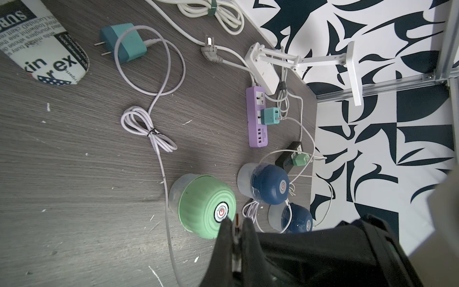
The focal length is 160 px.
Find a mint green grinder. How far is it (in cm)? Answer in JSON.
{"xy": [201, 196], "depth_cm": 22.8}
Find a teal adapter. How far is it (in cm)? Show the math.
Position in the image: (270, 114)
Opposite edges: (261, 117), (280, 115)
Size in the image = √((280 - 261)² + (117 - 115)²) = 19 px
Actual size ≈ 4.9 cm
Distance = focal length × actual size / size in the image = 160 × 4.9 / 19 = 41.3 cm
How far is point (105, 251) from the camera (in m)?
0.234
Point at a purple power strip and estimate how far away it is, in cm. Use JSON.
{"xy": [255, 99], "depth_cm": 43.5}
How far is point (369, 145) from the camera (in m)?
0.697
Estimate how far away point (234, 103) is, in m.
0.420
